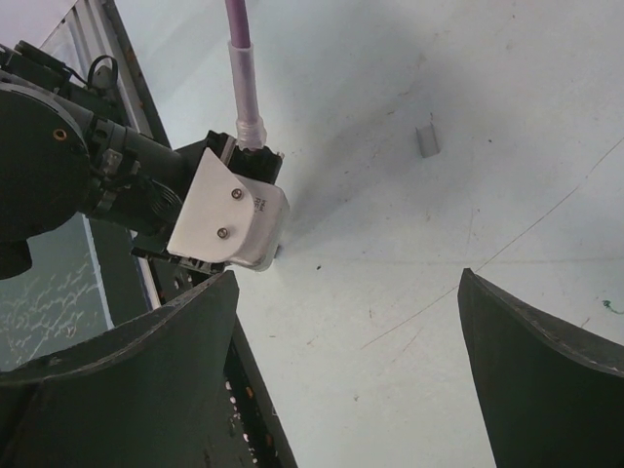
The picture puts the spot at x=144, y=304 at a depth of forty-six centimetres.
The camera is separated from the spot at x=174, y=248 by twenty centimetres.
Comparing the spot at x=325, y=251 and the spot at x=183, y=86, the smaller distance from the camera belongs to the spot at x=325, y=251.
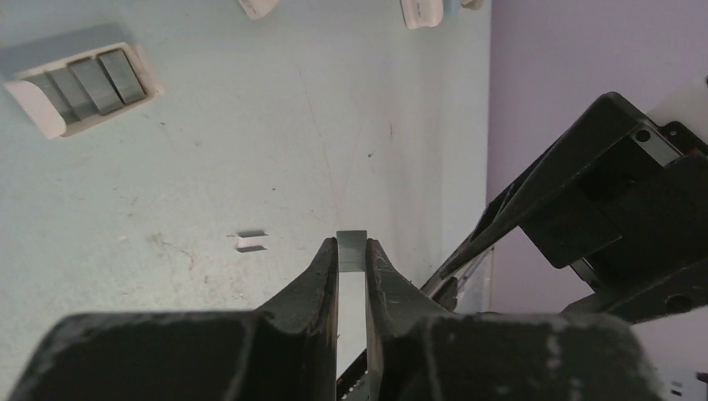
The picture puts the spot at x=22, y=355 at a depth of twenty centimetres.
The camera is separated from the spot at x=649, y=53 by fifty-four centimetres.
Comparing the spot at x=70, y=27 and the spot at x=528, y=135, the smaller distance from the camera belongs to the spot at x=70, y=27.
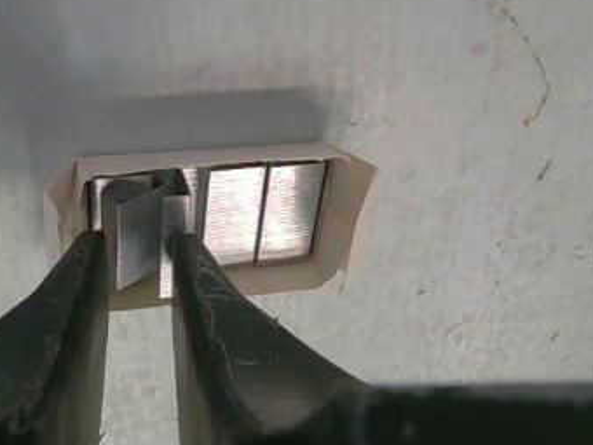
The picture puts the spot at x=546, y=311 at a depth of twenty-three centimetres.
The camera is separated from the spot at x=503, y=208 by twenty centimetres.
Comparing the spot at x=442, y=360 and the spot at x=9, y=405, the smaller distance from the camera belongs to the spot at x=9, y=405.
